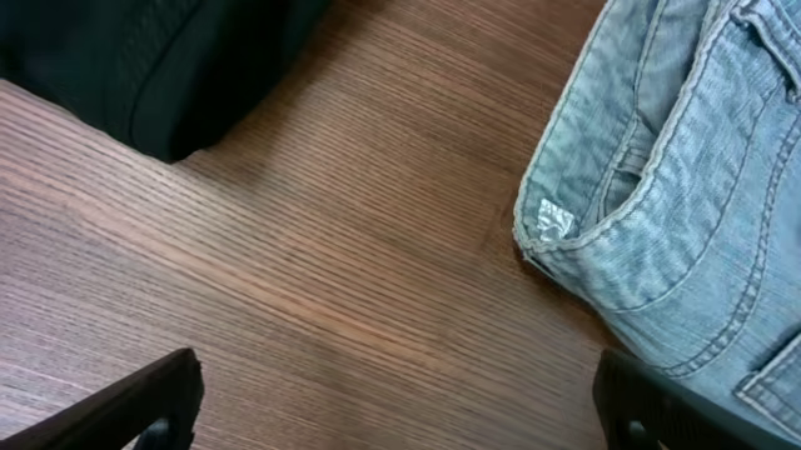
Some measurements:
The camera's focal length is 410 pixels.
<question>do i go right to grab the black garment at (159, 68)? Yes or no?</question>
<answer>no</answer>
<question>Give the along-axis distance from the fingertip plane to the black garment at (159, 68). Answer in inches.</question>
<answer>2.2</answer>
